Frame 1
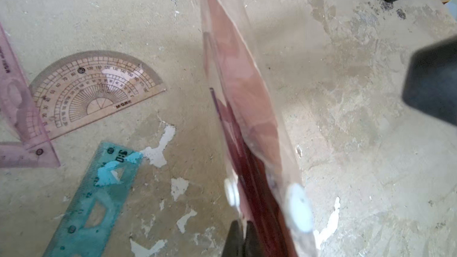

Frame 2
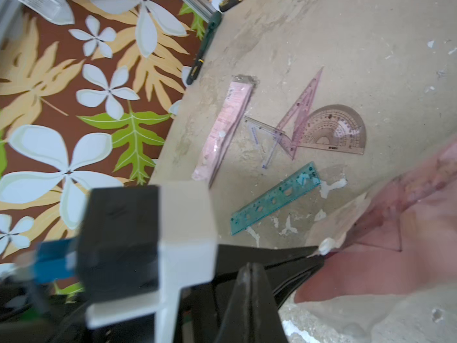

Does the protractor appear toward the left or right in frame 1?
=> left
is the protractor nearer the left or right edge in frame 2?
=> right
